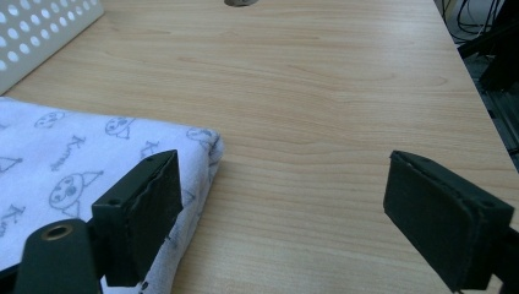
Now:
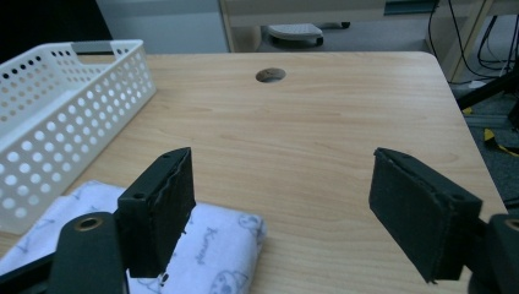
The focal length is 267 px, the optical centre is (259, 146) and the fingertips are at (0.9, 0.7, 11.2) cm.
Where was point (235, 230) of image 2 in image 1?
[181, 143]
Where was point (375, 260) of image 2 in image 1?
[352, 183]
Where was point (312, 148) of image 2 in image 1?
[285, 71]
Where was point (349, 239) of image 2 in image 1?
[323, 162]
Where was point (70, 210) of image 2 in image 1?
out of view
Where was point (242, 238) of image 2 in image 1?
[190, 150]
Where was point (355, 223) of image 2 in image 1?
[331, 145]
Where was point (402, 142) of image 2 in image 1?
[386, 66]
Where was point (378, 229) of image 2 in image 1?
[358, 151]
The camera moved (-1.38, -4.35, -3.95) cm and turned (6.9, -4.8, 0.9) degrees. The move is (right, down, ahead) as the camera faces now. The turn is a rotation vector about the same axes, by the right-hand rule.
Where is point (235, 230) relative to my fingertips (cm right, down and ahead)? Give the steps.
Match in image 1: (181, 143)
Lens distortion: small
With the camera's turn undone = (181, 143) rotated by (-6.9, 4.8, -0.9) degrees = (205, 176)
Disparity in y = 176 - 230 = -54 px
Pixels from centre = 176 - 146 = 30 px
Depth = (focal length * move down - pixels from centre * move ahead) / disparity = (267 * (-4.35) - 30 * (-3.95)) / (-54) = (-1161.45 - (-118.5)) / (-54) = -1042.95 / (-54) = 19.3 cm
Right of the camera = (x - centre x) * depth / focal length = (235 - 259) * 19.3 / 267 = -1.7 cm
Down from the camera = (y - centre y) * depth / focal length = (230 - 146) * 19.3 / 267 = 6.1 cm
Offset = (right, down, depth) - fingertips = (-1.7, 6.1, 19.3) - (0.9, 0.7, 11.2) = (-2.6, 5.4, 8.1) cm
If I closed now, would that point be between the fingertips? no
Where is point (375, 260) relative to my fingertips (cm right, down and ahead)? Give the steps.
Match in image 1: (352, 183)
Lens distortion: small
With the camera's turn undone = (352, 183) rotated by (-6.9, 4.8, -0.9) degrees = (381, 217)
Disparity in y = 217 - 260 = -43 px
Pixels from centre = 217 - 146 = 71 px
Depth = (focal length * move down - pixels from centre * move ahead) / disparity = (267 * (-4.35) - 71 * (-3.95)) / (-43) = (-1161.45 - (-280.45)) / (-43) = -881 / (-43) = 20.5 cm
Right of the camera = (x - centre x) * depth / focal length = (375 - 259) * 20.5 / 267 = 8.9 cm
Down from the camera = (y - centre y) * depth / focal length = (260 - 146) * 20.5 / 267 = 8.8 cm
Offset = (right, down, depth) - fingertips = (8.9, 8.8, 20.5) - (0.9, 0.7, 11.2) = (8.0, 8.1, 9.3) cm
If I closed now, would that point be between the fingertips? no
